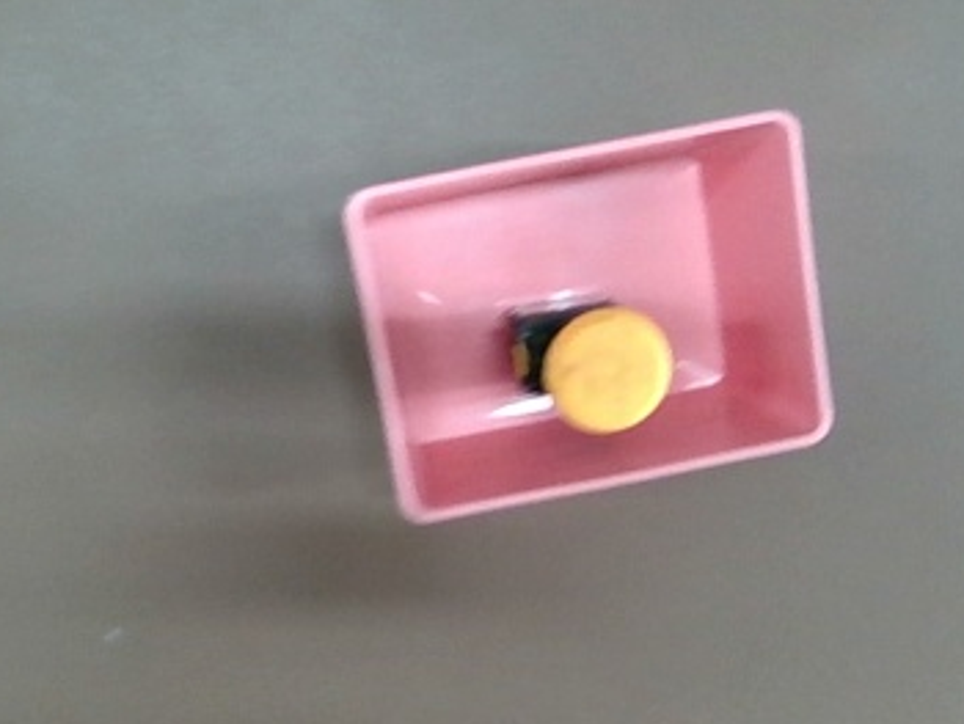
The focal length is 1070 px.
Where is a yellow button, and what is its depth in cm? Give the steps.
Pixel: (610, 359)
Edges: (561, 415), (655, 322)
Size in the image = √((655 - 561)² + (415 - 322)²) = 132 px
Real size ≈ 4.0 cm
Depth = focal length · real size / size in the image = 1070 · 4.0 / 132 = 32.4 cm
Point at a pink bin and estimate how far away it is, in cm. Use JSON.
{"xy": [681, 227], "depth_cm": 40.3}
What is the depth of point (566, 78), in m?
0.393
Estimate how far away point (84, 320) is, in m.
0.399
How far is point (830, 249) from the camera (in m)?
0.410
